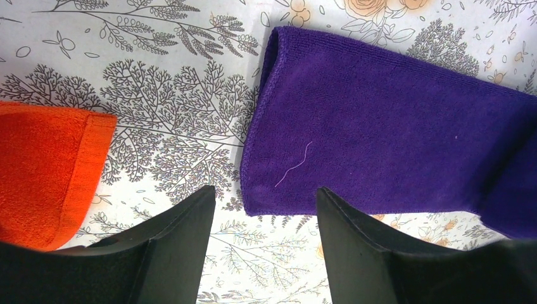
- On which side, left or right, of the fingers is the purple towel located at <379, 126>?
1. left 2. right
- 2
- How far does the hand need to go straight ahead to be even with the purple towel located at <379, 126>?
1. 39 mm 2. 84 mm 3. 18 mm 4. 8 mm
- 2
